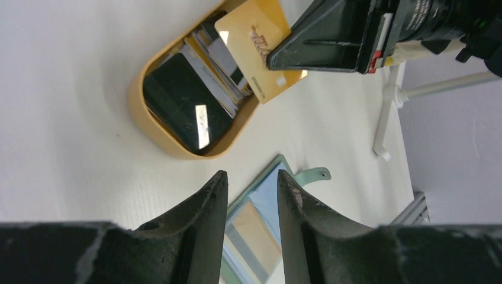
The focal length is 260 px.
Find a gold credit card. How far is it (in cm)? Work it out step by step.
Position in the image: (253, 29)
Edges: (237, 63), (290, 31)
Size in the image = √((290 - 237)² + (63 - 31)²) = 62 px
Physical size ≈ 5.2 cm
Distance from the camera = focal length × physical size / size in the image = 260 × 5.2 / 62 = 21.8 cm
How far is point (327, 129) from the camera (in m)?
0.431
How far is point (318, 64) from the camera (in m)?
0.227
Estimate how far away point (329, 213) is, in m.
0.083
